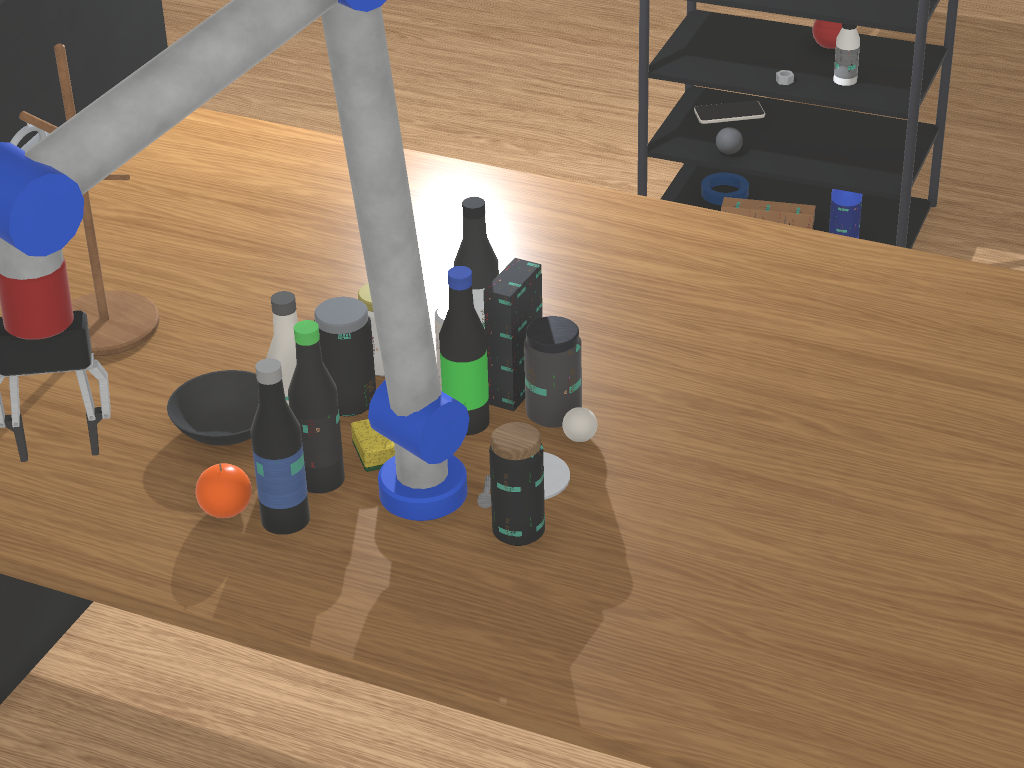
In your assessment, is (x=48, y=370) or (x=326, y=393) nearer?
(x=48, y=370)

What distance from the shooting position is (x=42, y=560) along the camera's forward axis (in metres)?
2.534

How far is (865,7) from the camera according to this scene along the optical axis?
4145mm

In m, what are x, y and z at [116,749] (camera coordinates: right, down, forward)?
(-0.627, 0.579, 3.326)

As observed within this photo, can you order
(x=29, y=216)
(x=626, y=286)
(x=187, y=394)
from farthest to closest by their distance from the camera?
1. (x=626, y=286)
2. (x=187, y=394)
3. (x=29, y=216)

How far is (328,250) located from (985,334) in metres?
0.955

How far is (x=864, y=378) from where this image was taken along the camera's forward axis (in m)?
2.799

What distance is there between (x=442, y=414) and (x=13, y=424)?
57.4 centimetres

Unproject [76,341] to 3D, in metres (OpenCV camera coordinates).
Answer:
(-0.427, -0.042, 2.058)

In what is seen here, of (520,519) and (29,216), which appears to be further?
(520,519)

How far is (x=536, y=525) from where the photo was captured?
251.9cm

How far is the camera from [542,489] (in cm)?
250.2

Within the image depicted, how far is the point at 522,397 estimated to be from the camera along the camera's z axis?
2.771 m

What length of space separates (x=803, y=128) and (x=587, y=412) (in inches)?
78.79

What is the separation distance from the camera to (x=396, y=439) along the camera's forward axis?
8.304ft

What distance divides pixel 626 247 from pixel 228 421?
0.683m

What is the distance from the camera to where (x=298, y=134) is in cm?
339.2
